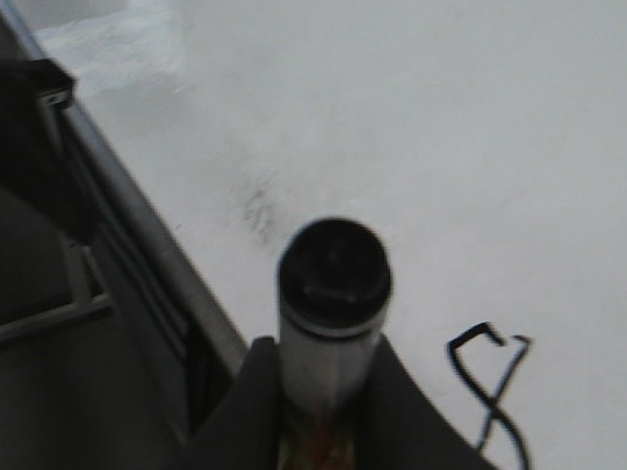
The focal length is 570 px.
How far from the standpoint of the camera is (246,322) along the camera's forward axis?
37.5 cm

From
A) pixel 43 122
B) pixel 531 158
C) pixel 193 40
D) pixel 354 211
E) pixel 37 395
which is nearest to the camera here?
pixel 43 122

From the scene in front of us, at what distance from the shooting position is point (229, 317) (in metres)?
0.382

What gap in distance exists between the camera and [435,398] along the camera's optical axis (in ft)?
1.031

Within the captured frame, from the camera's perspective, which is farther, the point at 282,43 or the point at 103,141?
the point at 103,141

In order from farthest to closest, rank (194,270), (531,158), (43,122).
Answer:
1. (194,270)
2. (531,158)
3. (43,122)

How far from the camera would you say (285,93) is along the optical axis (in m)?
0.422

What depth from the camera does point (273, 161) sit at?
0.409m

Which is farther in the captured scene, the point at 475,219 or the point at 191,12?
the point at 191,12

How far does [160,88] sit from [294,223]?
215 mm

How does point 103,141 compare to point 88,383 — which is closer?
point 103,141

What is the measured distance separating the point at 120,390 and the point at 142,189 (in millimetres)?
1015

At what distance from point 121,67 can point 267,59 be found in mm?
184

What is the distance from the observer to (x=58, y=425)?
4.168ft

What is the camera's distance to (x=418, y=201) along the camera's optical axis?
0.347 metres

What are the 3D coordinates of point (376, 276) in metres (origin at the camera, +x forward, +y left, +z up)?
(0.071, -0.008, -0.005)

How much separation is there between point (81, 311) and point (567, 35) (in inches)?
53.19

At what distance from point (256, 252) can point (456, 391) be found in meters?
0.160

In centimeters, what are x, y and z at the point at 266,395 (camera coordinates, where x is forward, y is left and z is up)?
(8.9, 0.7, -2.5)

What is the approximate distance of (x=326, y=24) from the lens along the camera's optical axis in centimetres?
41.8

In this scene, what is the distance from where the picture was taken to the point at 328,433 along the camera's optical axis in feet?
0.317

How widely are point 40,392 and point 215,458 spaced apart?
56.26 inches

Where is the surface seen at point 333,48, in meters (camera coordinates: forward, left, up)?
(0.408, -0.015, 0.135)
